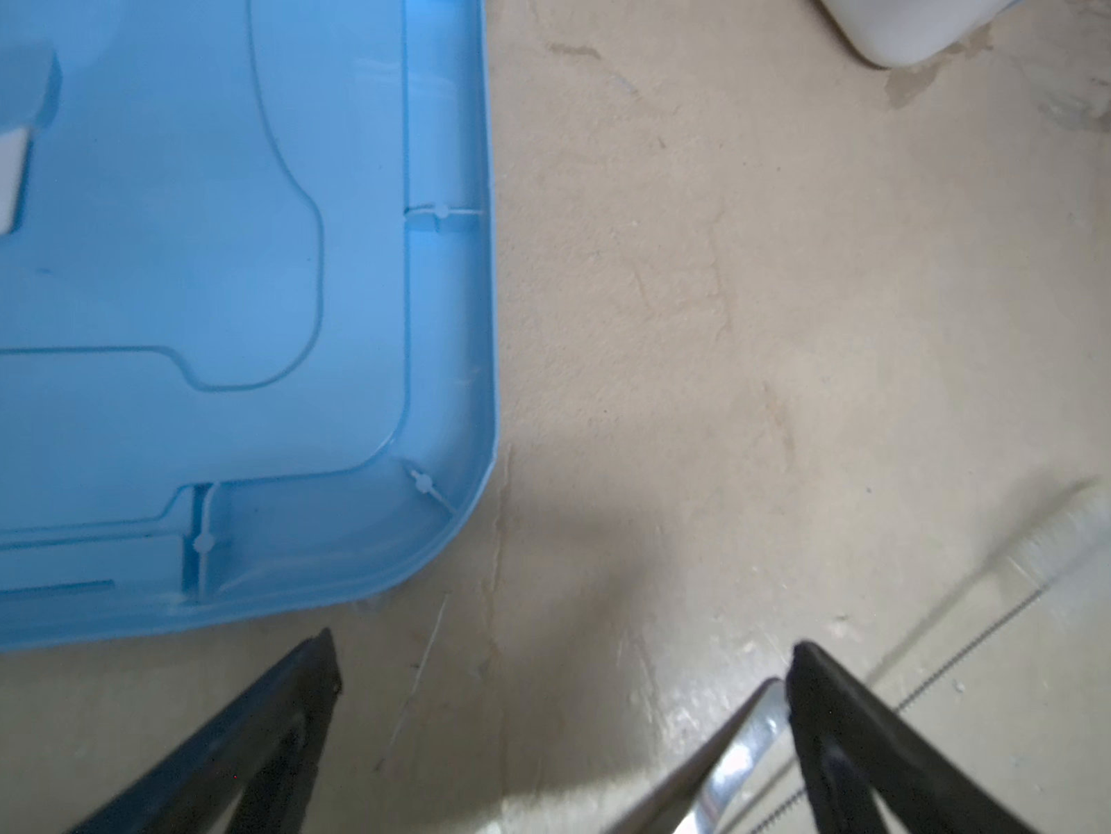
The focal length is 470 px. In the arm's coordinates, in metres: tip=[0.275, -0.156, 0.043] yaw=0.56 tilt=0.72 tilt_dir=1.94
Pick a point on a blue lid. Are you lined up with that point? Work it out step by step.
Blue lid: at (186, 352)
Where the gripper would land if it went straight down: (537, 637)
Offset right in the picture ≈ -0.089 m
Offset up in the picture ≈ 0.067 m
Picture right, in the arm's axes = (cos(yaw), sin(yaw)) = (cos(0.56), sin(0.56)) = (0.847, 0.531)
Picture up, in the arm's axes = (-sin(yaw), cos(yaw)) = (-0.531, 0.847)
Move = offset right · picture right + offset up · picture up = -0.089 · (0.847, 0.531) + 0.067 · (-0.531, 0.847) = (-0.111, 0.009) m
New position = tip + move = (0.275, -0.156) + (-0.111, 0.009) = (0.164, -0.147) m
Length of the move = √((-0.111)² + 0.009²) = 0.111 m
Lined up (within 0.02 m)? 0.111 ≥ 0.02, so no
